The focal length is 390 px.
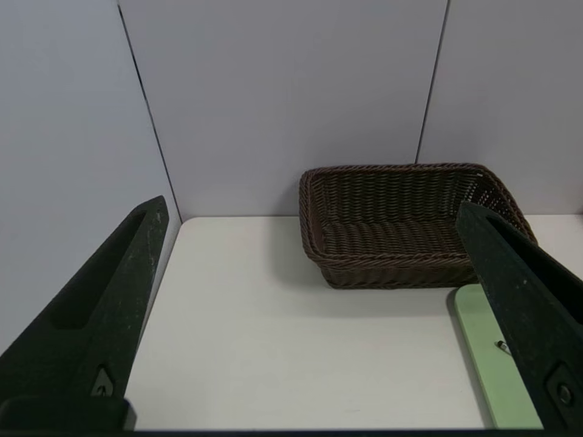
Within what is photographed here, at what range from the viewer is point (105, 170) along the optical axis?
0.447 metres

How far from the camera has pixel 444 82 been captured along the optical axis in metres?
0.535

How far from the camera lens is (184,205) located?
0.693 m

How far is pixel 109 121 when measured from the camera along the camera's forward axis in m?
0.456

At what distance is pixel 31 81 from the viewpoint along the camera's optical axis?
0.325m

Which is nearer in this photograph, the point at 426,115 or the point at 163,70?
the point at 163,70

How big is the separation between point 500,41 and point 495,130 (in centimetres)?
13.0

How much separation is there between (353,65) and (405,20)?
0.265 feet

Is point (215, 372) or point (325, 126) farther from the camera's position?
point (325, 126)

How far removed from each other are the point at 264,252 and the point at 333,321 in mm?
169

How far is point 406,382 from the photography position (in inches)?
18.35

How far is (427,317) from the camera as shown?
21.02 inches

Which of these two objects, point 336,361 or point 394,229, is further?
point 394,229

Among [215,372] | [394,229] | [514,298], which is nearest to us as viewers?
[514,298]

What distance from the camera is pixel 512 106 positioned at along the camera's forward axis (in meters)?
0.555

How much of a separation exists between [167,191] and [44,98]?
31.0cm

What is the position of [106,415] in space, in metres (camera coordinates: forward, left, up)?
(0.057, 0.028, -0.029)

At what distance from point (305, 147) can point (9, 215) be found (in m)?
0.409

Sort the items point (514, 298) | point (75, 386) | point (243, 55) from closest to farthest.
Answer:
point (75, 386) < point (514, 298) < point (243, 55)

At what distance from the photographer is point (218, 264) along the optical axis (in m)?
0.625

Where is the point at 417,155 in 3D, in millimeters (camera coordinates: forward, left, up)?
(613, -196, 99)

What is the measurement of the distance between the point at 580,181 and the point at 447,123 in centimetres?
25.7

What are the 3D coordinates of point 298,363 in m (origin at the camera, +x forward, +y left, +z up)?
(0.490, -0.009, -0.182)
